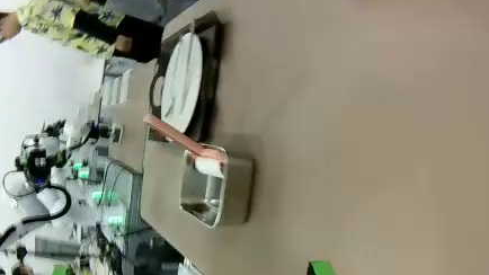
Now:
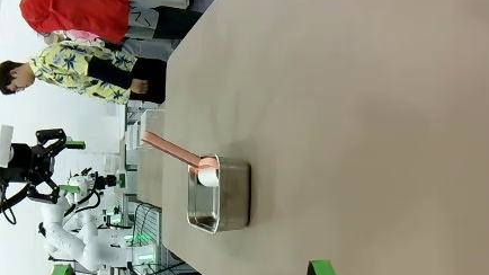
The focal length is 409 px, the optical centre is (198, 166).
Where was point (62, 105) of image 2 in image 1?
[41, 51]
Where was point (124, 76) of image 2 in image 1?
[110, 31]
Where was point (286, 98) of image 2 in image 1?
[307, 105]
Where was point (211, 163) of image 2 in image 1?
[215, 156]
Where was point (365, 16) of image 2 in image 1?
[413, 47]
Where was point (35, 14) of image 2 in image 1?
out of view
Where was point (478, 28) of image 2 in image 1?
out of view
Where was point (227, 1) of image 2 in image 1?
out of view
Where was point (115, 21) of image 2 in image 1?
out of view
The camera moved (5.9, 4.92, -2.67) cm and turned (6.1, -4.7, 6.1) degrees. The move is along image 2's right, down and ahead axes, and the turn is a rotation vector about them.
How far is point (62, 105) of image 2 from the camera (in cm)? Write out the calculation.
In image 1: (41, 51)
Lens distortion: too large to triangulate
Depth by eye: about 476.2 cm
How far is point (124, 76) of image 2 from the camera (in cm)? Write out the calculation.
In image 1: (110, 31)
Lens distortion: too large to triangulate
Depth by eye: about 251.5 cm
